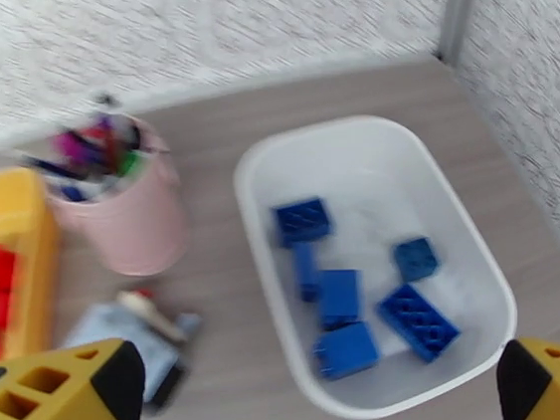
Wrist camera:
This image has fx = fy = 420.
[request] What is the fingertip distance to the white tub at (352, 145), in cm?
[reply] 31.0
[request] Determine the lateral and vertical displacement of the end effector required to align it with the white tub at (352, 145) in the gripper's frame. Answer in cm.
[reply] 2.0 right, 7.9 down
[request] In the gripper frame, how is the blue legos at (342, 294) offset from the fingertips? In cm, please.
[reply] 0.9 right, 14.2 down, 17.0 forward
